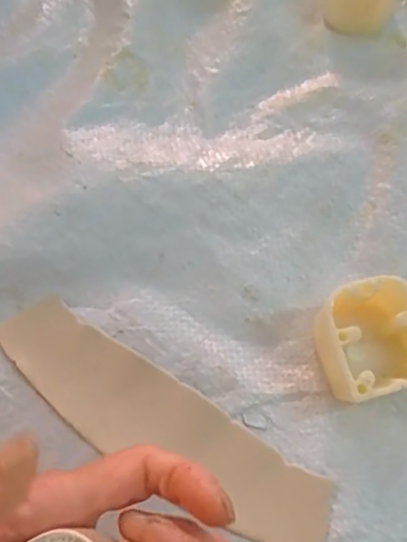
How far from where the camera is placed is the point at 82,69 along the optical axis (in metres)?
0.39

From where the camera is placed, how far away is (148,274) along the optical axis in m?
0.32

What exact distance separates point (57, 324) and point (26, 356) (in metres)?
0.02

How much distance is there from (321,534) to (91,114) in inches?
10.48

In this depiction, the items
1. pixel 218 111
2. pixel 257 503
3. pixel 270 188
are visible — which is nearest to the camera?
pixel 257 503

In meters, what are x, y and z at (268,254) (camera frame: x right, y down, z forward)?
(0.036, -0.009, 0.327)

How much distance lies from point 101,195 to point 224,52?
0.500 feet

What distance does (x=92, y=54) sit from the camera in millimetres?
394

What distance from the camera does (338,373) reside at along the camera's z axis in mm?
279

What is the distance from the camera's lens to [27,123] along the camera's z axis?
1.188ft

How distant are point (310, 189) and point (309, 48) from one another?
0.13 m

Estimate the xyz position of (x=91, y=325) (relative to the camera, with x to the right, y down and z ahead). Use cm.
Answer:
(-5.8, 2.9, 30.4)

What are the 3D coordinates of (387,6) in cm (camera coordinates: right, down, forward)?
(12.9, -18.5, 41.8)

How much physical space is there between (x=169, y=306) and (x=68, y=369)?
6.3 cm

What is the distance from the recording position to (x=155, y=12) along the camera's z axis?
42.0 cm

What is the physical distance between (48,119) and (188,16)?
0.14 m

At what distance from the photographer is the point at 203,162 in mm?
348

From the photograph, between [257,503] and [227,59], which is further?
[227,59]

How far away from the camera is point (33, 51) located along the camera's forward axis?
399 mm

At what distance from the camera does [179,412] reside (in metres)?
0.28

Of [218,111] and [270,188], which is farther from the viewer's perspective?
[218,111]

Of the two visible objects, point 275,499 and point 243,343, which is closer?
point 275,499

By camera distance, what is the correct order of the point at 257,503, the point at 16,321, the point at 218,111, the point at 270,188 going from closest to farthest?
the point at 257,503 → the point at 16,321 → the point at 270,188 → the point at 218,111
